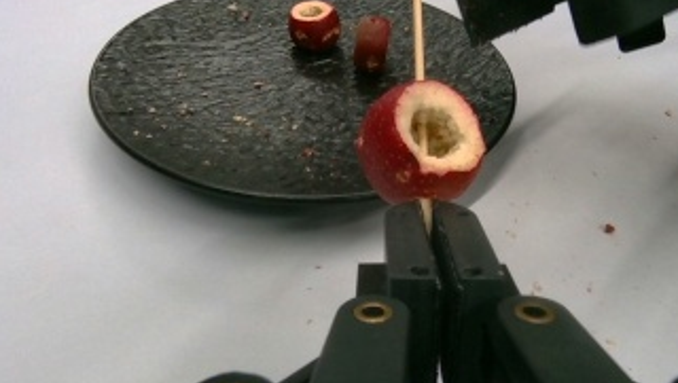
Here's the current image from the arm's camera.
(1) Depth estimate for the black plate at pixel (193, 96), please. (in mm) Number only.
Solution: 233
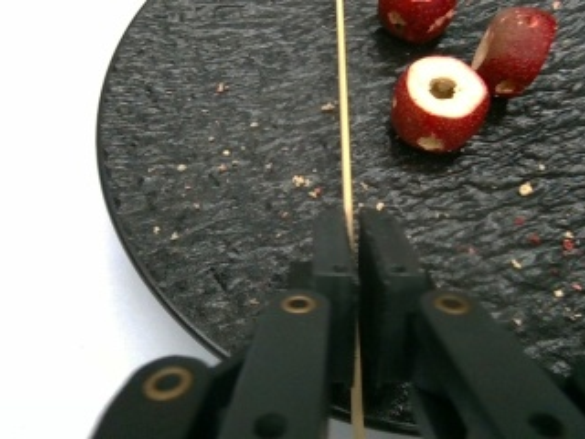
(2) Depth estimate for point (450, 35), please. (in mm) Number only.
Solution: 155
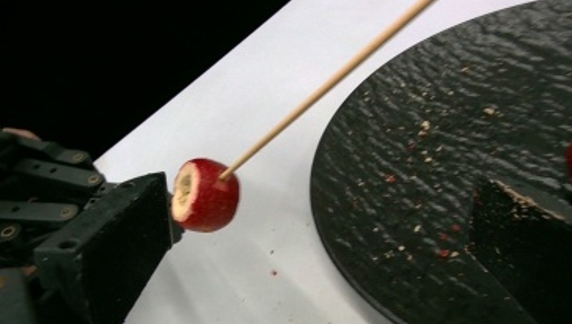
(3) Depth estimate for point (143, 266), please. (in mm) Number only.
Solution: 80
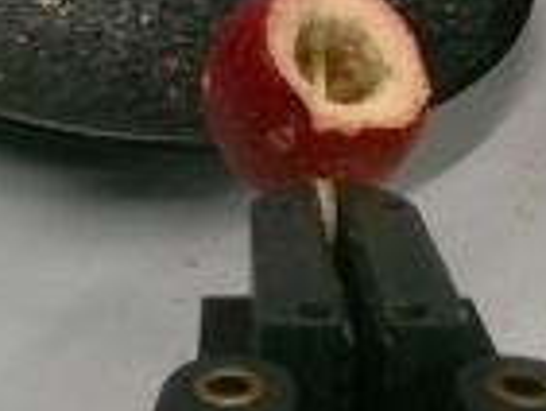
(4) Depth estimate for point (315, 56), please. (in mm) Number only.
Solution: 97
